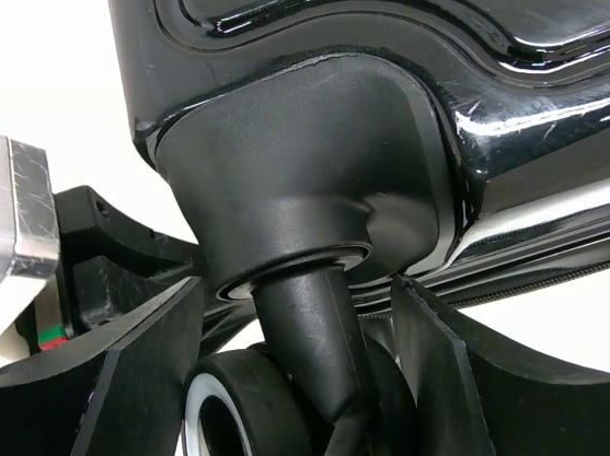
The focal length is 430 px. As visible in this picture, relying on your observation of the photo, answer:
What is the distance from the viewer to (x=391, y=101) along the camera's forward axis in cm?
10.9

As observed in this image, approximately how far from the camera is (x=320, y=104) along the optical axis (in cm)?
11.4

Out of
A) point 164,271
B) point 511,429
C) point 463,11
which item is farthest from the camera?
point 164,271

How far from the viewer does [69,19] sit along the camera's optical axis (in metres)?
0.452

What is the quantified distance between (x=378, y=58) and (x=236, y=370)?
8.7 centimetres

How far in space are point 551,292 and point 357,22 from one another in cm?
24.7

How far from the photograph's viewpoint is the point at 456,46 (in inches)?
4.12

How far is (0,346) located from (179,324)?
0.225 feet

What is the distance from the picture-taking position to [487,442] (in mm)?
66

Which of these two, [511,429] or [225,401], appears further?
[225,401]

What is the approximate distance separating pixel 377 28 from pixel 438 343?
77 mm

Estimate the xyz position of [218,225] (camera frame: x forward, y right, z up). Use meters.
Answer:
(0.121, -0.024, 0.001)

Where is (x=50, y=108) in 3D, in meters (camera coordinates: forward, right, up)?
(0.430, -0.251, 0.118)

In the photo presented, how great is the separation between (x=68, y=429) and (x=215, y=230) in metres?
0.064

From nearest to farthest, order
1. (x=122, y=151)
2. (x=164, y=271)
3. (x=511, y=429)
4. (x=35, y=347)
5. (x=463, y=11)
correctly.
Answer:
(x=511, y=429)
(x=463, y=11)
(x=35, y=347)
(x=164, y=271)
(x=122, y=151)

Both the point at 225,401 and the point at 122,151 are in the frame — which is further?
the point at 122,151

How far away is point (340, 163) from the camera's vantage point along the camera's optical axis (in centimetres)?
11.5

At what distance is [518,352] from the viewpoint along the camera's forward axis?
8.0 centimetres

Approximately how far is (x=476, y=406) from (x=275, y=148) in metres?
0.077

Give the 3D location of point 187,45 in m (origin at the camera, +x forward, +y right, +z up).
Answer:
(0.119, -0.032, 0.050)

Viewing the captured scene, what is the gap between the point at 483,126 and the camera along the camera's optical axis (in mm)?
103

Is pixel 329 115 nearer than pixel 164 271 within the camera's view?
Yes

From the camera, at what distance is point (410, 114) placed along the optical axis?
109 mm
